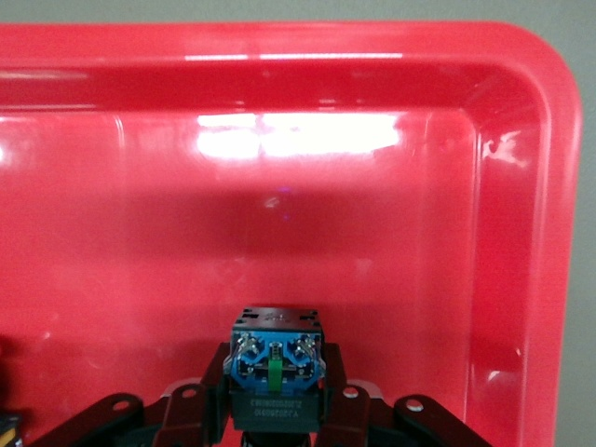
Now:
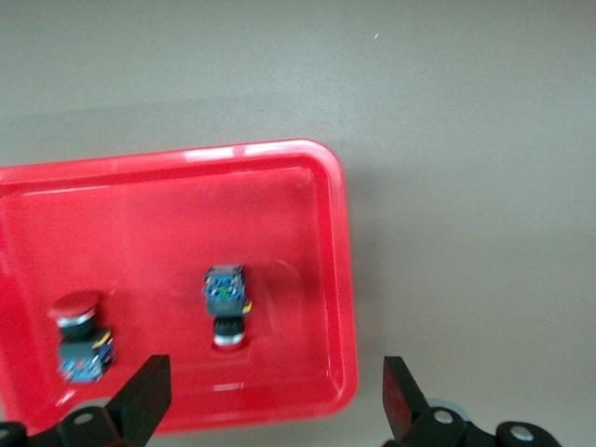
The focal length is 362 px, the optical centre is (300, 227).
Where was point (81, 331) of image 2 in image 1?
out of view
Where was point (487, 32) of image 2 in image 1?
out of view
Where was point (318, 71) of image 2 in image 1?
out of view
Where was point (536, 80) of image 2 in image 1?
out of view
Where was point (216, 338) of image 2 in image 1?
out of view
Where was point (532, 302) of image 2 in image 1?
out of view
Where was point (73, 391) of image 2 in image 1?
out of view
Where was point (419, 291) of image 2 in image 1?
out of view
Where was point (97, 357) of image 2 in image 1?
out of view
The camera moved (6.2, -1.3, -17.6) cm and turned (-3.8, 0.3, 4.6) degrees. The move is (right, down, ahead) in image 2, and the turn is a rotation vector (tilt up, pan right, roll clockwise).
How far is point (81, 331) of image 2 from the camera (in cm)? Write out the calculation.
Match in image 1: out of view, so can't triangulate
Estimated depth ≈ 32.2 cm
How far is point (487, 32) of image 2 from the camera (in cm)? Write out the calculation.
Match in image 1: out of view, so can't triangulate
Estimated depth ≈ 31.0 cm
